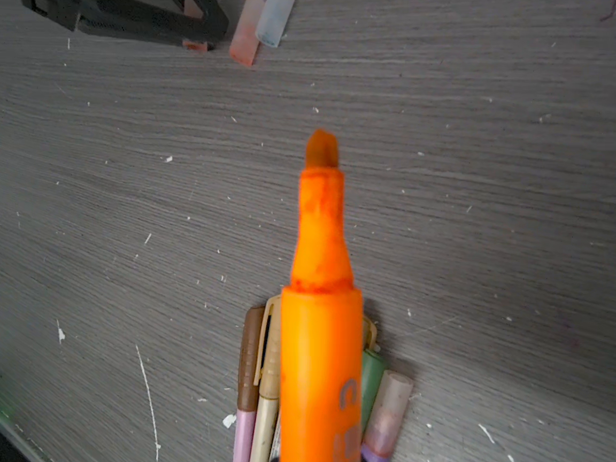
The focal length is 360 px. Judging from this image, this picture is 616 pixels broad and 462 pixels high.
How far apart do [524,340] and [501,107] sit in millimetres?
102

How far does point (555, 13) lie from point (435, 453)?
199 millimetres

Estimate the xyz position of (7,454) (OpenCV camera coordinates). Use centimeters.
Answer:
(-27.1, 19.0, 31.6)

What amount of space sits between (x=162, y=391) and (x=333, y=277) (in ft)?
0.777

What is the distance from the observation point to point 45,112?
361mm

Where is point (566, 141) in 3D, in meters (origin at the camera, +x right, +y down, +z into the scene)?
(0.114, -0.036, 0.159)

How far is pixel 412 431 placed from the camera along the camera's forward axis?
0.559 feet

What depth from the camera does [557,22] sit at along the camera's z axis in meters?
0.168

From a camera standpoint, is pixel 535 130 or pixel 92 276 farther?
pixel 92 276

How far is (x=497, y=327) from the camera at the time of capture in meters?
0.160

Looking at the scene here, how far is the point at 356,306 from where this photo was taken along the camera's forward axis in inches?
2.53

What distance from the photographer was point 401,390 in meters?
0.164

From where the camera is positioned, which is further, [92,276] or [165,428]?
[92,276]

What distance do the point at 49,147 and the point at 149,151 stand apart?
137mm

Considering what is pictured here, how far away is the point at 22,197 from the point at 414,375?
15.56 inches

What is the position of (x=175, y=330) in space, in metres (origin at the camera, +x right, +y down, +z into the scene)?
(-0.094, 0.067, 0.252)

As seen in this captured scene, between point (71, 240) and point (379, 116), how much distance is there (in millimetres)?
279

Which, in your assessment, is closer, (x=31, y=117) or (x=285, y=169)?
(x=285, y=169)

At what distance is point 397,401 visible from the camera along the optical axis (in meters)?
0.163

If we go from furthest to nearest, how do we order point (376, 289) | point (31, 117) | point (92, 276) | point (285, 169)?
point (31, 117)
point (92, 276)
point (285, 169)
point (376, 289)

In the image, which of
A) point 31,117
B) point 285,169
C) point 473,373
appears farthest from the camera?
point 31,117

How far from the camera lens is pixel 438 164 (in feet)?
0.602

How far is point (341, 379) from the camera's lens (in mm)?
61
